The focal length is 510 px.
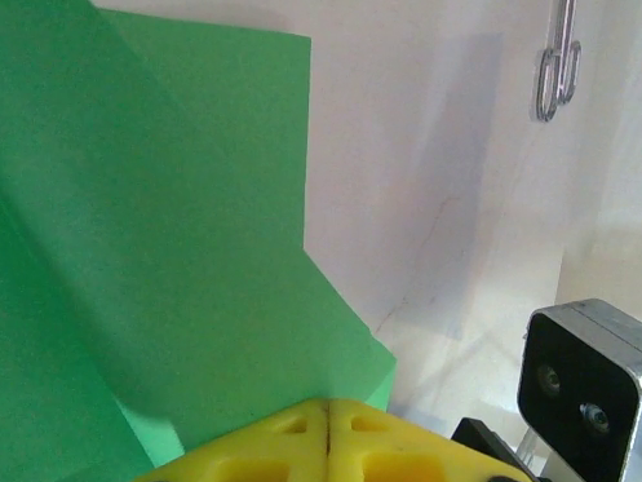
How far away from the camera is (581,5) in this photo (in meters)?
0.403

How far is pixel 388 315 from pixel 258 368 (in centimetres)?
10.3

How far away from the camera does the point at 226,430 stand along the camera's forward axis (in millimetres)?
77

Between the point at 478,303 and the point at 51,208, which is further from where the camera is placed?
the point at 478,303

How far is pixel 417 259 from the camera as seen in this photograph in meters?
0.192

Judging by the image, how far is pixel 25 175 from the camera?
0.205 ft

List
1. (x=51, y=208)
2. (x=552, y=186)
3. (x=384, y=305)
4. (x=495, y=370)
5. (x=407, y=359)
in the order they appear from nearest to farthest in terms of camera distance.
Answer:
1. (x=51, y=208)
2. (x=384, y=305)
3. (x=407, y=359)
4. (x=495, y=370)
5. (x=552, y=186)

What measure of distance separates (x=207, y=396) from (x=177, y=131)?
0.039m

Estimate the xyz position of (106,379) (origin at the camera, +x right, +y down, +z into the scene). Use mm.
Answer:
(-30, 19, 71)

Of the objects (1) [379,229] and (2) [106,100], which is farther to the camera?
(1) [379,229]

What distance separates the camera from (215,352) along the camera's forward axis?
0.245 ft

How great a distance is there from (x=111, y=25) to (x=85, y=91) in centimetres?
1.2

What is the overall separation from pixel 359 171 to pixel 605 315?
3.38 inches

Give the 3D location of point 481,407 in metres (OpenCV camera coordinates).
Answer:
(0.106, 0.110, 0.335)

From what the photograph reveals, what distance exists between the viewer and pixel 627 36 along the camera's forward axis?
0.578 metres

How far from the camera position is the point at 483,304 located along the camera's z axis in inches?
11.56

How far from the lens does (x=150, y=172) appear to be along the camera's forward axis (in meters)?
0.071

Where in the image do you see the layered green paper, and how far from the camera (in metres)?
(101, 225), 0.067 metres
